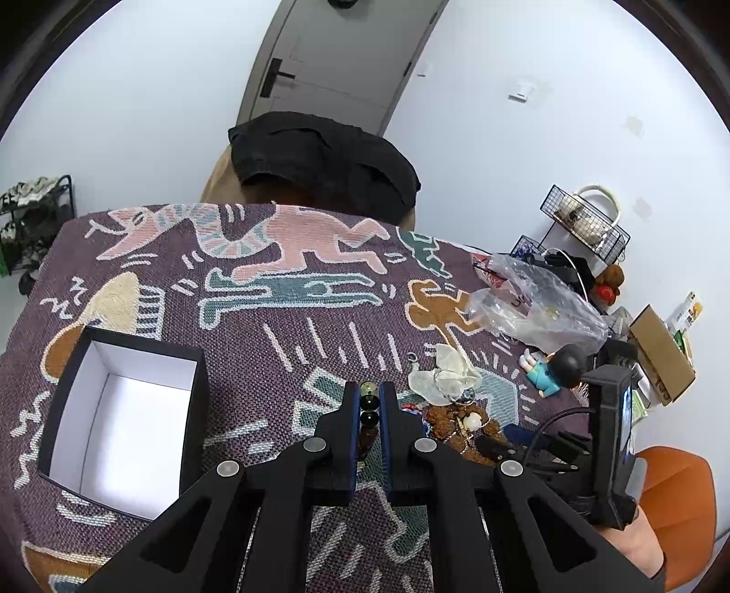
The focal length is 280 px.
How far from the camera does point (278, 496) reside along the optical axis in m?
0.057

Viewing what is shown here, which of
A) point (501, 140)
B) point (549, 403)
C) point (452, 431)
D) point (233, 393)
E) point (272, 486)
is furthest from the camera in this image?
point (501, 140)

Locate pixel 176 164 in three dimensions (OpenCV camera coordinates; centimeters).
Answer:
(-103.7, -83.0, 109.3)

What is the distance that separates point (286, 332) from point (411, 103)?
161.6 cm

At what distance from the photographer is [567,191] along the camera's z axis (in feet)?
2.256

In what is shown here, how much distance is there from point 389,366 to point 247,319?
15.5 cm

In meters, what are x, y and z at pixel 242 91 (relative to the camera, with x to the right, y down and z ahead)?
(-0.639, -1.154, 0.979)

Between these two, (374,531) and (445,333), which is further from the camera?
(445,333)

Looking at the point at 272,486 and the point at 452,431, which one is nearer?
the point at 272,486

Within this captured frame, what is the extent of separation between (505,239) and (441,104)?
31.67 inches

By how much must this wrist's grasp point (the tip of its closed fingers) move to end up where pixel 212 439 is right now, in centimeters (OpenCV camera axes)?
(-11.4, 5.6, 4.0)

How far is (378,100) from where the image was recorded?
51.77 inches

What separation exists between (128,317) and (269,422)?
0.179 metres

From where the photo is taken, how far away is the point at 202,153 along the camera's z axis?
1.135 metres

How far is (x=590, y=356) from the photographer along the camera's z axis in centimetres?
39.0

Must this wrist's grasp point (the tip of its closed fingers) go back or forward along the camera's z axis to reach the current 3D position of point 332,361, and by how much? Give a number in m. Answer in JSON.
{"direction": "forward", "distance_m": 0.138}

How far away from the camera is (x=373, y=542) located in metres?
0.156

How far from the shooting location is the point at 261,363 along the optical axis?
0.778 feet

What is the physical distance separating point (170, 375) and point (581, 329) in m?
0.554

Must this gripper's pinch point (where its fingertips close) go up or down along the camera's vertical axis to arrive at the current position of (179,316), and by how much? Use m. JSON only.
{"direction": "up", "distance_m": 0.035}

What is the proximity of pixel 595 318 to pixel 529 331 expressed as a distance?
160 mm

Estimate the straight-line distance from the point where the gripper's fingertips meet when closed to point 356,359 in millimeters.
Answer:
152

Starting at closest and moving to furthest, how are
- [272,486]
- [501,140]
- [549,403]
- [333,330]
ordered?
[272,486] < [333,330] < [549,403] < [501,140]

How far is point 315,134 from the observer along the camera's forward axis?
1.723ft

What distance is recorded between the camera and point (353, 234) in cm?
44.3

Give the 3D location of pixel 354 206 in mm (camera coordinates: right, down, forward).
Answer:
(-29, -244, 588)

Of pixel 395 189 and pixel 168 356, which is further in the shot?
pixel 395 189
